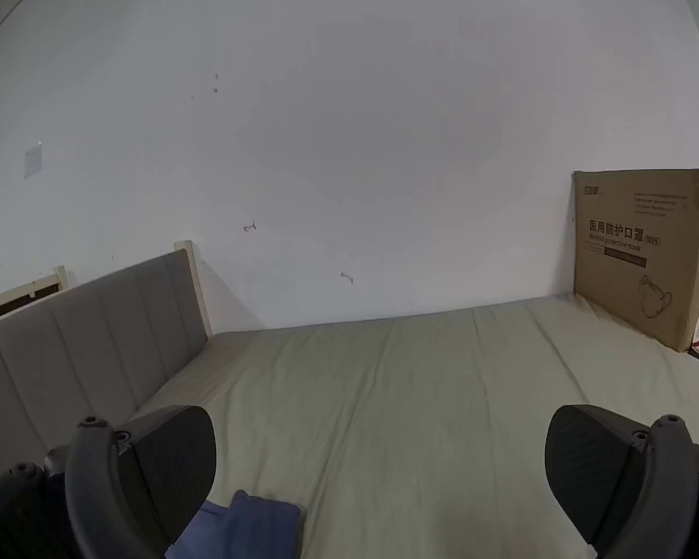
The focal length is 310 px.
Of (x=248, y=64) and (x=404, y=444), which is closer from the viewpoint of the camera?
(x=404, y=444)

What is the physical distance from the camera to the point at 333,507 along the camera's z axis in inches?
15.44

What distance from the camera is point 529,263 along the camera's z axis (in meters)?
1.055

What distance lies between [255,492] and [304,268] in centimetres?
79.0

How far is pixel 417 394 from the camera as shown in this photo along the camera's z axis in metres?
0.650

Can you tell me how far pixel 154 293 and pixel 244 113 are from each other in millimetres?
684

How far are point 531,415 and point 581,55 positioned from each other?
1.368 m

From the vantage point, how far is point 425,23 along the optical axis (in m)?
0.840

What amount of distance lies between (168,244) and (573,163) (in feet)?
5.378

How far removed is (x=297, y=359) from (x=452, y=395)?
0.466 m

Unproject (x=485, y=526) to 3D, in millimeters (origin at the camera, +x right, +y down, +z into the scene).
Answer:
(175, 344, 307)

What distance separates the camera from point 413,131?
0.962 meters

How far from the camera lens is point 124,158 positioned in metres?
1.034

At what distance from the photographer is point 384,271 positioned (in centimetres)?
109.6

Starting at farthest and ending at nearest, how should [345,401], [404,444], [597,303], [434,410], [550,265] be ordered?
[550,265], [597,303], [345,401], [434,410], [404,444]

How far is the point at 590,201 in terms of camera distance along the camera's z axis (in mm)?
886

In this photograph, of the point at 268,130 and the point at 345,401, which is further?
the point at 268,130

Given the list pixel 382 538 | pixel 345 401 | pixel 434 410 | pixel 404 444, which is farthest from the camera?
pixel 345 401

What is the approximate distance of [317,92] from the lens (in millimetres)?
944

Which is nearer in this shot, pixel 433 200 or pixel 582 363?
pixel 582 363

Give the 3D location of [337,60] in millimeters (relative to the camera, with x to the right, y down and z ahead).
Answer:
(-60, -766, 906)

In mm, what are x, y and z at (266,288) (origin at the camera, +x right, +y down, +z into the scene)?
(-311, 34, 1137)

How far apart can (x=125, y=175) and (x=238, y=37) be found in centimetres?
71.9
